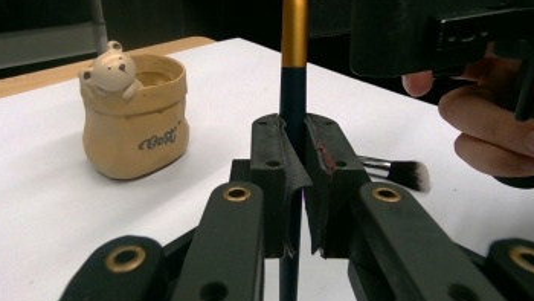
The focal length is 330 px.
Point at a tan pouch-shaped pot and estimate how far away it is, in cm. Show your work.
Location: (136, 129)
Edge pixels: (86, 118), (184, 114)
Span in pixels = √((184 - 86)² + (118 - 114)²) = 98 px
Actual span ≈ 7.1 cm
Distance from the camera = focal length × actual span / span in pixels = 330 × 7.1 / 98 = 23.9 cm
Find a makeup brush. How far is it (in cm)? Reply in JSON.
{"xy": [406, 173], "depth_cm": 27.8}
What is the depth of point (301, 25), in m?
0.09
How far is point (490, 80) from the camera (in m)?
0.18
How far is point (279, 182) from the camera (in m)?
0.07
